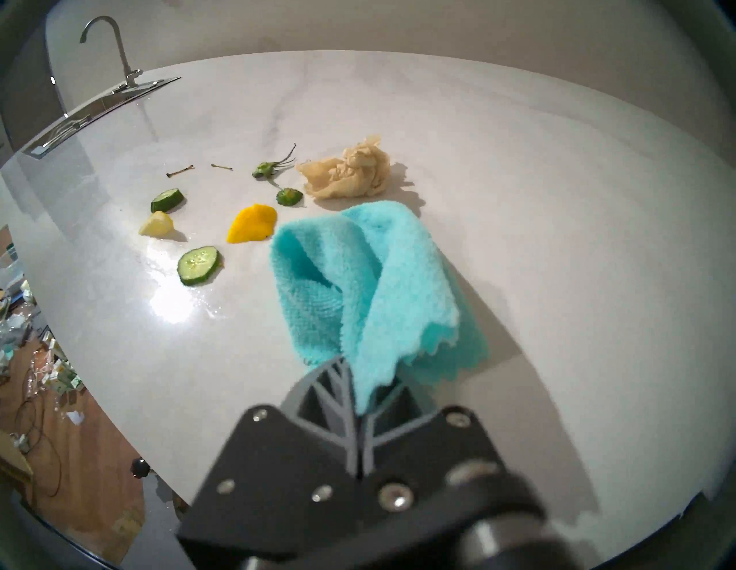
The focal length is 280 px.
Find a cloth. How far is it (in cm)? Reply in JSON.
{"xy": [359, 277], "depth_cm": 11.6}
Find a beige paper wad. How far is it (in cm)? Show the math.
Position in the image: (348, 175)
Edge pixels: (306, 192), (390, 159)
Span in the image = √((390 − 306)² + (192 − 159)²) = 90 px
Physical span ≈ 6.7 cm
Distance from the camera = focal length × physical span ÷ span in the image = 280 × 6.7 ÷ 90 = 20.8 cm
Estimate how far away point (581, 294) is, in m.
0.147
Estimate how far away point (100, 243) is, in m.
0.194
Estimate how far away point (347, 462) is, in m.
0.062
